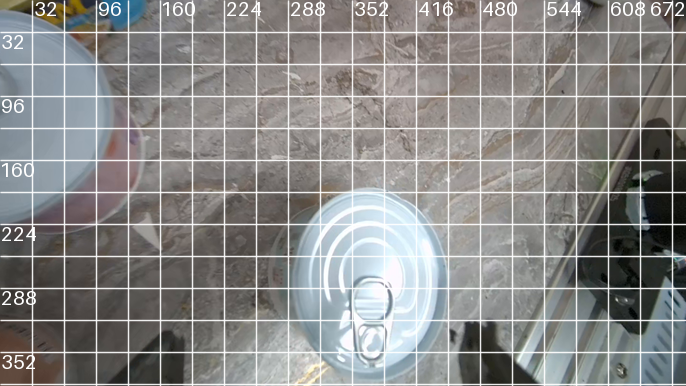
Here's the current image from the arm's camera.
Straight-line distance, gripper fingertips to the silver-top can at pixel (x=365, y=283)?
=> 2.0 in.
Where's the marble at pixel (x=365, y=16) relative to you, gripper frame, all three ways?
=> Right by 1.6 in, up by 2.8 in, forward by 8.1 in.
